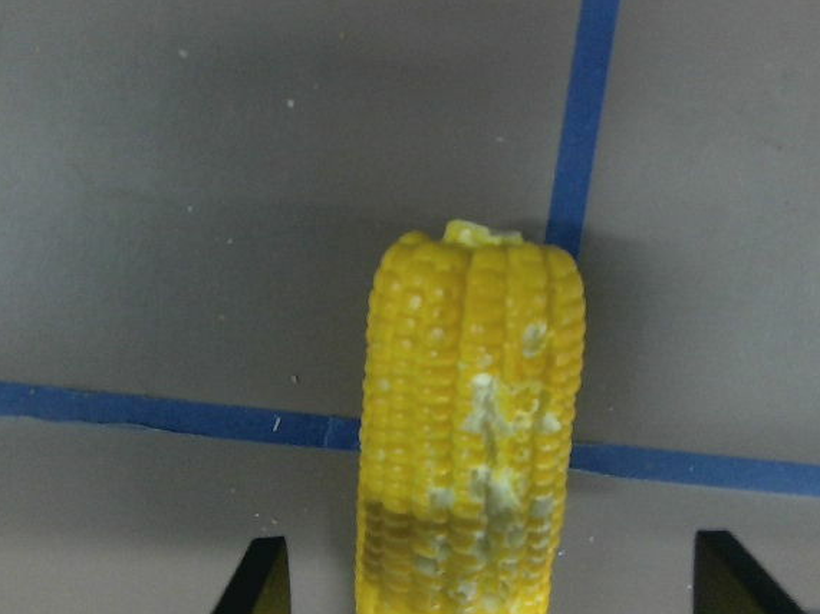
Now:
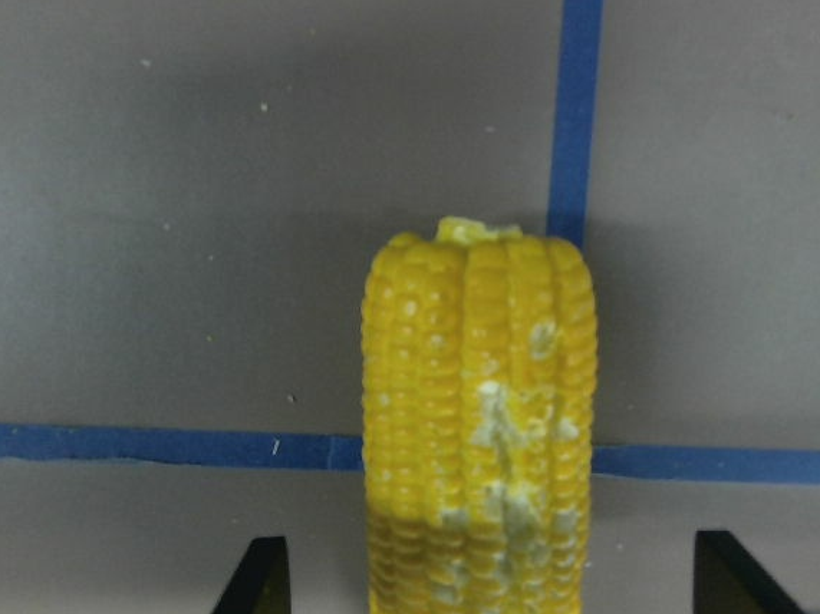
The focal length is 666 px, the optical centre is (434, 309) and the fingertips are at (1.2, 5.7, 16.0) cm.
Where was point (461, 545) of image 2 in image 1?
[445, 522]
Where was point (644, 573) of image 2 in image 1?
[612, 564]
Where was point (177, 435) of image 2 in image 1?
[184, 406]
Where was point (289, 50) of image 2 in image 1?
[318, 51]
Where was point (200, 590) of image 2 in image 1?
[195, 550]
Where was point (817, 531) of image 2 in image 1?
[777, 535]
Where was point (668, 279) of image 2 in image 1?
[655, 291]
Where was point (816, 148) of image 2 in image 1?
[802, 179]
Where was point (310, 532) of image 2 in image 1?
[304, 505]
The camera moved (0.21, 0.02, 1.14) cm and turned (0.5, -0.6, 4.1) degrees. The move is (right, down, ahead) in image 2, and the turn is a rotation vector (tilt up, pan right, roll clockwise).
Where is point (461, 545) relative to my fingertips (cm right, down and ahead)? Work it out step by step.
Match in image 1: (445, 522)
Lens distortion: small
Corrected for the turn = (445, 522) rotated by (-0.5, 0.6, -4.1) degrees = (467, 527)
Disparity in y = 527 - 545 = -18 px
Pixels from centre = 527 - 309 = 218 px
Depth = (focal length × move down - pixels from centre × move ahead) / disparity = (666 × 0.02 - 218 × 1.14) / (-18) = (13.32 - 248.52) / (-18) = -235.2 / (-18) = 13.1 cm
Right of the camera = (x - centre x) × depth / focal length = (461 - 434) × 13.1 / 666 = 0.5 cm
Down from the camera = (y - centre y) × depth / focal length = (545 - 309) × 13.1 / 666 = 4.6 cm
Offset = (right, down, depth) - fingertips = (0.5, 4.6, 13.1) - (1.2, 5.7, 16.0) = (-0.7, -1.1, -2.9) cm
If I closed now, would that point be between the fingertips? maybe
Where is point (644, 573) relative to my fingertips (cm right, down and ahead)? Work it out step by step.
Match in image 1: (612, 564)
Lens distortion: small
Corrected for the turn = (612, 564) rotated by (-0.5, 0.6, -4.1) degrees = (638, 558)
Disparity in y = 558 - 573 = -15 px
Pixels from centre = 558 - 309 = 249 px
Depth = (focal length × move down - pixels from centre × move ahead) / disparity = (666 × 0.02 - 249 × 1.14) / (-15) = (13.32 - 283.86) / (-15) = -270.54 / (-15) = 18.0 cm
Right of the camera = (x - centre x) × depth / focal length = (644 - 434) × 18.0 / 666 = 5.7 cm
Down from the camera = (y - centre y) × depth / focal length = (573 - 309) × 18.0 / 666 = 7.1 cm
Offset = (right, down, depth) - fingertips = (5.7, 7.1, 18.0) - (1.2, 5.7, 16.0) = (4.5, 1.4, 2.0) cm
If I closed now, would that point be between the fingertips? no
